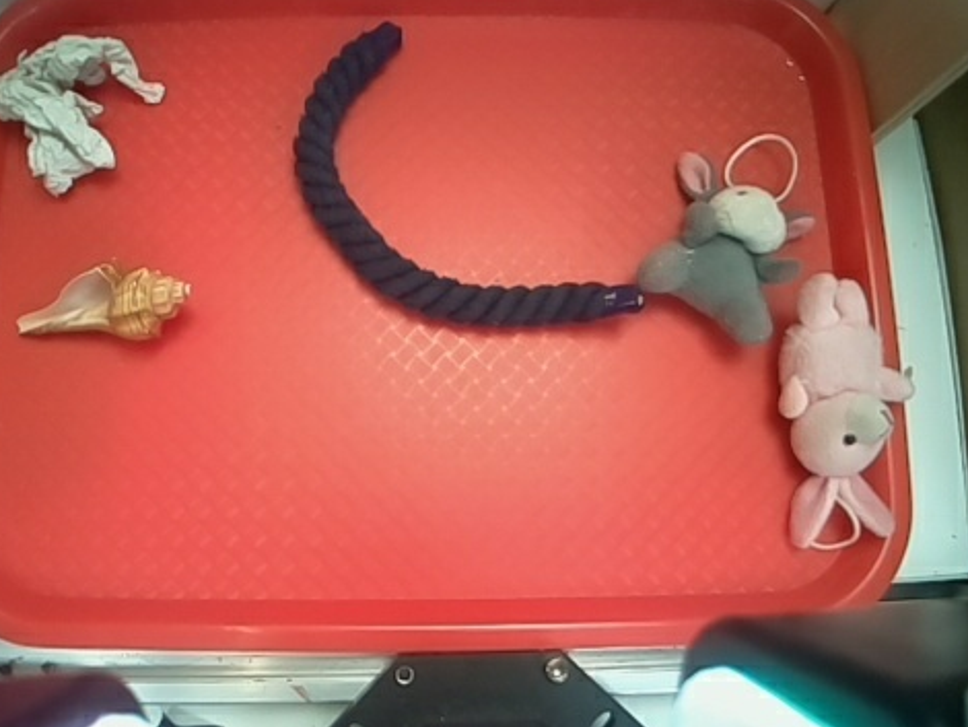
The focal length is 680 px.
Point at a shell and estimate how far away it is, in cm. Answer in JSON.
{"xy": [110, 305], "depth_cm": 27.4}
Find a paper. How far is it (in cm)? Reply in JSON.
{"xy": [62, 104], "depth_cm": 28.4}
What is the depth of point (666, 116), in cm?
30.0
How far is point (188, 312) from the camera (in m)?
0.290
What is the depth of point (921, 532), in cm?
29.0
